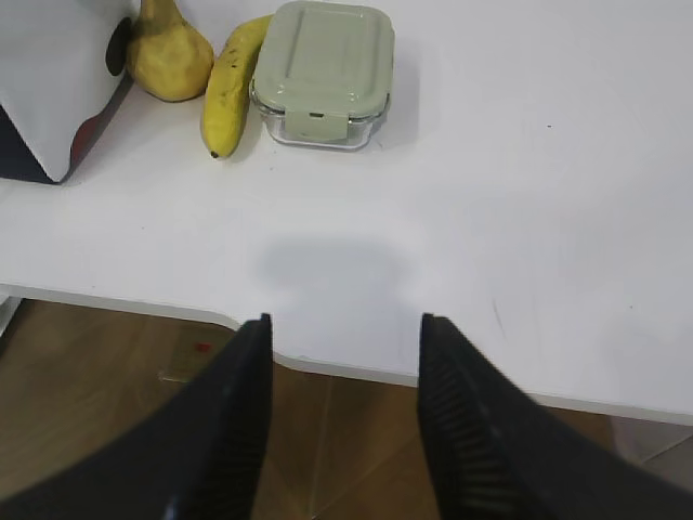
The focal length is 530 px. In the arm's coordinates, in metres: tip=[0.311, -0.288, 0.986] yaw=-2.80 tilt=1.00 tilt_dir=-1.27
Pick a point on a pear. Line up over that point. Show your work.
Pear: at (169, 53)
Where the gripper would land: (314, 488)
Gap right in the picture ≈ -0.120 m
Gap up in the picture ≈ 0.308 m
Picture right, in the arm's axes = (cos(yaw), sin(yaw)) = (cos(-2.80), sin(-2.80)) = (-0.942, -0.335)
Picture up, in the arm's axes = (-sin(yaw), cos(yaw)) = (0.335, -0.942)
Move = gap right × picture right + gap up × picture up = -0.120 × (-0.942, -0.335) + 0.308 × (0.335, -0.942) = (0.216, -0.250) m
Goal = tip + move = (0.311, -0.288) + (0.216, -0.250) = (0.527, -0.538) m
Length of the move = √(0.216² + (-0.250)²) = 0.330 m
Lined up before the move (within 0.02 m)? 0.330 ≥ 0.02, so no
